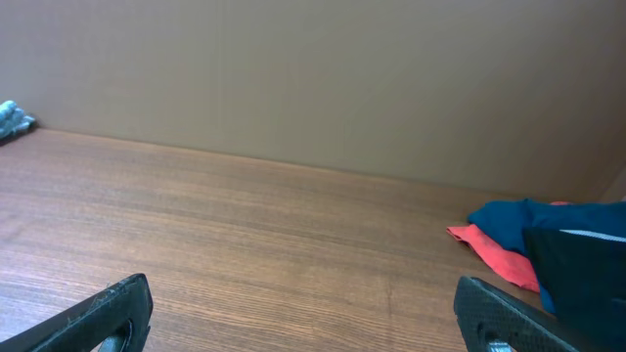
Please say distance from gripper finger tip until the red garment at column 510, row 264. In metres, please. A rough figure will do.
0.42m

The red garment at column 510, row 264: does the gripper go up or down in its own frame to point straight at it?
down

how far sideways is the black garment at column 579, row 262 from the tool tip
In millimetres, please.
right 307mm

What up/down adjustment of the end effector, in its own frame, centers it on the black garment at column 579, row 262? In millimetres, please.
down 169mm

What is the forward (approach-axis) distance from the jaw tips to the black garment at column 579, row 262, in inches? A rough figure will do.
9in

